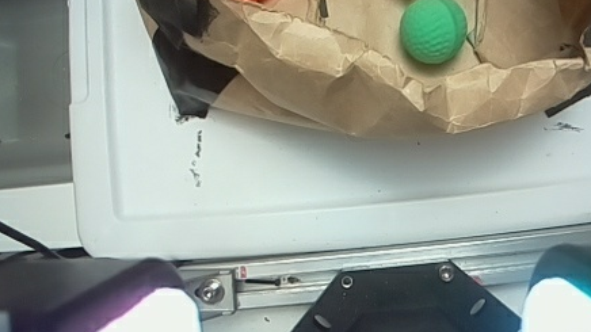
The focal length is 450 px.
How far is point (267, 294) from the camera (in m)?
0.280
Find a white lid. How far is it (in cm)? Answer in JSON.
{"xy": [380, 184], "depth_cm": 28.0}
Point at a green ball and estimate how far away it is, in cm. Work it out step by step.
Pixel: (434, 29)
Opposite edges: (400, 30), (466, 30)
Size in pixels = 466 - 400 = 66 px
True size ≈ 4.0 cm
Distance = focal length * true size / size in pixels = 450 * 4.0 / 66 = 27.3 cm
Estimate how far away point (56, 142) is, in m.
0.298
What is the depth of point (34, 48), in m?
0.305
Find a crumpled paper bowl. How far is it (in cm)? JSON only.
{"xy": [313, 60], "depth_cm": 18.6}
